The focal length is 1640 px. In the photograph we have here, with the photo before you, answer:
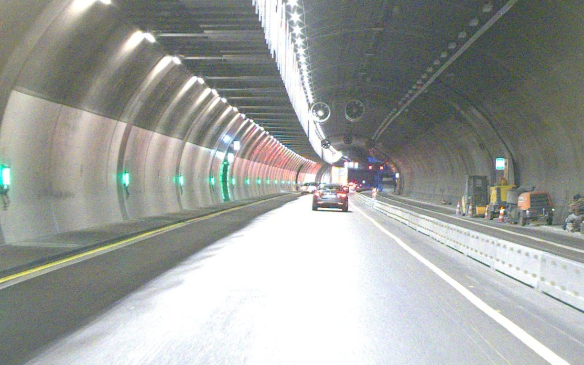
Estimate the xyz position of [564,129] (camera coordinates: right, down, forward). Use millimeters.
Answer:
(12110, -2331, 72513)

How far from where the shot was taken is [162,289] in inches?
852

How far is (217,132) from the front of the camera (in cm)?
7761

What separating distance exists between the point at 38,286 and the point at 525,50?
43.4 metres

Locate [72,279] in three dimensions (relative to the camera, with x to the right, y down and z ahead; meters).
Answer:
(-3.07, 1.35, 22.98)

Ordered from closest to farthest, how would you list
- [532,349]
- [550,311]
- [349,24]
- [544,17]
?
[532,349]
[550,311]
[544,17]
[349,24]

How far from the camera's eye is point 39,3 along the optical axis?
28.4 meters

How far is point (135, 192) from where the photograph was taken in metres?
51.2

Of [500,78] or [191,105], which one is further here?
[500,78]

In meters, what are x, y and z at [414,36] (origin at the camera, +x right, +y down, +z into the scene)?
(5.45, -6.51, 73.13)

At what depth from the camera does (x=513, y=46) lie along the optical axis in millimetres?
64022

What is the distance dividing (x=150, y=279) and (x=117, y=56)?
53.4 ft

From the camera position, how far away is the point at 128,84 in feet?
144

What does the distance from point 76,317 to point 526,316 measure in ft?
17.2

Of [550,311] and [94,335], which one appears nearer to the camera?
[94,335]

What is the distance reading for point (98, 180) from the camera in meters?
43.2

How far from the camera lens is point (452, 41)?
7121 cm

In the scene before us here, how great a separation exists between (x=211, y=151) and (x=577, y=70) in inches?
1008

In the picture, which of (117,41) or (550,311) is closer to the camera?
(550,311)

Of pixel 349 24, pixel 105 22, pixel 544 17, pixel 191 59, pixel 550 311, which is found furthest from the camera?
pixel 349 24

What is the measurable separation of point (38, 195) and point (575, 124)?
37.9 metres

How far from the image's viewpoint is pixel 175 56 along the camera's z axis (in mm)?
47790

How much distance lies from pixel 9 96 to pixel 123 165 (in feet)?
58.8
